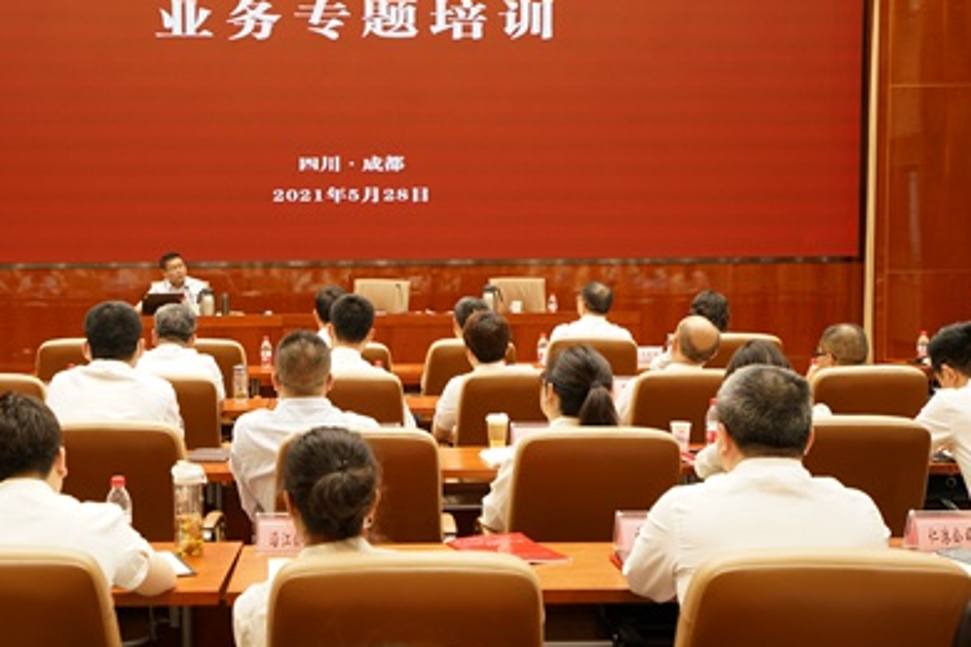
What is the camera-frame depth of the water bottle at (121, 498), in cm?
340.0
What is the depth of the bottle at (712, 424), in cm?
476.7
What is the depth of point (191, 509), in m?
3.303
